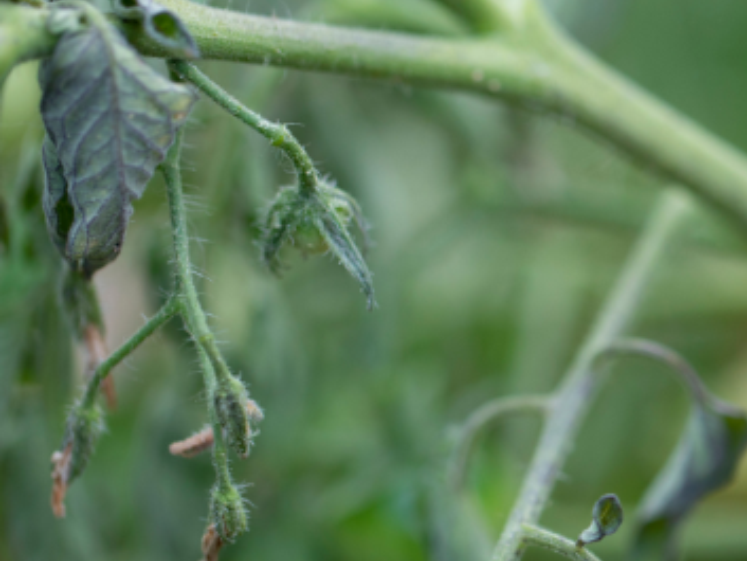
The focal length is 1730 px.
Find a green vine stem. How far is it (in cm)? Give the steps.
Pixel: (195, 308)
Opposite edges: (178, 134), (229, 490)
Apparent size = √((229 - 178)² + (490 - 134)²) = 360 px
True size ≈ 3.9 cm
Depth = focal length × true size / apparent size = 1730 × 3.9 / 360 = 18.7 cm
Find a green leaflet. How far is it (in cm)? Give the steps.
Pixel: (100, 134)
Opposite edges: (92, 274), (106, 22)
Apparent size = √((106 - 92)² + (274 - 22)²) = 252 px
True size ≈ 2.6 cm
Depth = focal length × true size / apparent size = 1730 × 2.6 / 252 = 17.8 cm
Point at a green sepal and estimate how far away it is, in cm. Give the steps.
Pixel: (316, 229)
Opposite edges: (271, 202), (371, 274)
Apparent size = √((371 - 271)² + (274 - 202)²) = 123 px
True size ≈ 1.4 cm
Depth = focal length × true size / apparent size = 1730 × 1.4 / 123 = 19.7 cm
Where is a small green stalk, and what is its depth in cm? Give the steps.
Pixel: (252, 121)
Opposite edges: (172, 60), (318, 176)
Apparent size = √((318 - 172)² + (176 - 60)²) = 186 px
True size ≈ 2.0 cm
Depth = focal length × true size / apparent size = 1730 × 2.0 / 186 = 18.6 cm
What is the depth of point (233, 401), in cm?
18.6
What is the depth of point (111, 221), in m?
0.184
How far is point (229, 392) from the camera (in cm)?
18.6
